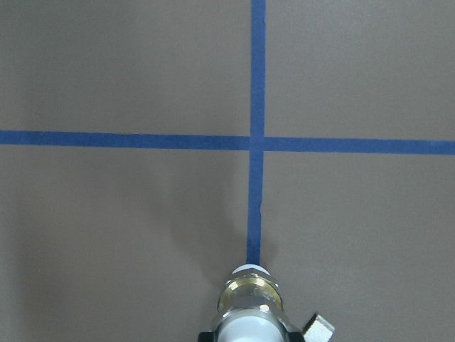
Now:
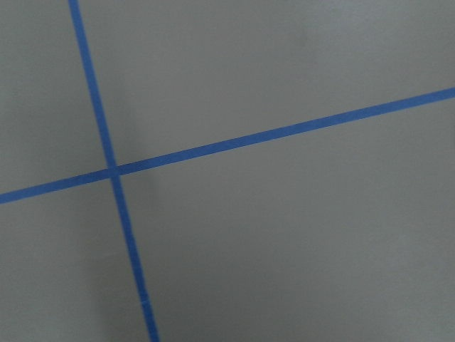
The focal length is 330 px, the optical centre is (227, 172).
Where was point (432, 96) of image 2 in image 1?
[169, 140]
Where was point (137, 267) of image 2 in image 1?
out of view
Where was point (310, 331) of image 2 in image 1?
out of view
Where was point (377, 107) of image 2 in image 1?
[90, 135]
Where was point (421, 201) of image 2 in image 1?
[120, 276]
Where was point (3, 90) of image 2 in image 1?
out of view
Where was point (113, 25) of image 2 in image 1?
out of view
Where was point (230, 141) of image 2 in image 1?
out of view
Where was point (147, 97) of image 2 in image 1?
out of view
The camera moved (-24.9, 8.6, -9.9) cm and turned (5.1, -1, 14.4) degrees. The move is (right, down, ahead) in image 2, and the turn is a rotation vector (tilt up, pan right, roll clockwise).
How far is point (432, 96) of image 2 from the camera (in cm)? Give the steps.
In image 1: (169, 140)
Lens distortion: small
Without the rotation = (169, 140) rotated by (-5.1, 1, -14.4) degrees = (173, 184)
Shift in x = 173 - 432 = -259 px
Pixels from centre = 173 - 227 = -54 px
Depth = (focal length × move right - pixels from centre × move ahead) / shift = (330 × (-24.9) - (-54) × (-9.9)) / (-259) = (-8217 - 534.6) / (-259) = -8751.6 / (-259) = 33.8 cm
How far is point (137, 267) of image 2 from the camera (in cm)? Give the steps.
In image 1: out of view, so can't triangulate
Depth by eye ≈ 34.3 cm
